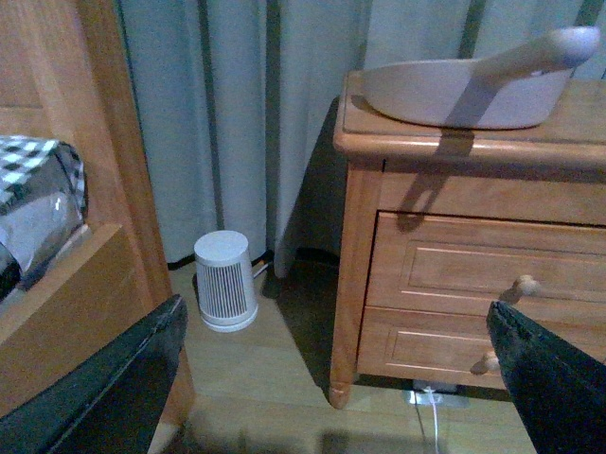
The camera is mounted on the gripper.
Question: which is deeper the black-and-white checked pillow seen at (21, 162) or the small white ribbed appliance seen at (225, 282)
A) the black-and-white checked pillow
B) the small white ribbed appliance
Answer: B

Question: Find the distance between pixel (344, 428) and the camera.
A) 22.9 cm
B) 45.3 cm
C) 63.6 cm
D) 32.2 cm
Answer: C

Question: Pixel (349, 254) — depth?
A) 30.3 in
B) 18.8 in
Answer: B

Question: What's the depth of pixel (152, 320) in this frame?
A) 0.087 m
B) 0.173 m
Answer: A

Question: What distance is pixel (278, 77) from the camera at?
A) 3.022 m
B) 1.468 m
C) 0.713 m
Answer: C

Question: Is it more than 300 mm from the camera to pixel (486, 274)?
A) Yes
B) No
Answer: A

